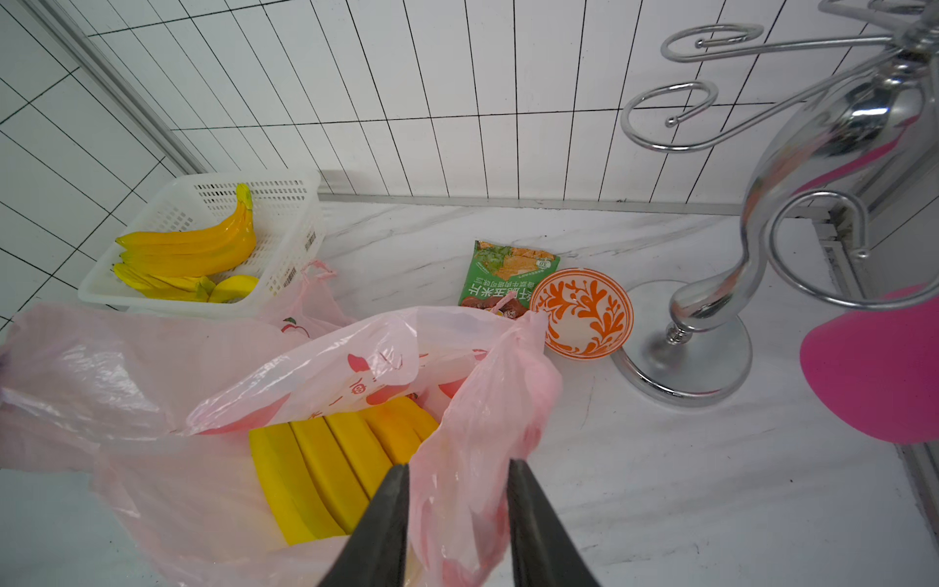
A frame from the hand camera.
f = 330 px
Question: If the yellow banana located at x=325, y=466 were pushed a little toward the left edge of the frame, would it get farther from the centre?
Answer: yes

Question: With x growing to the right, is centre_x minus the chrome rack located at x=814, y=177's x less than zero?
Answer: yes

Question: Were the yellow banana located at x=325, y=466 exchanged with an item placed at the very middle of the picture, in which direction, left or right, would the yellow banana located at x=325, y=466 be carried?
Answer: right

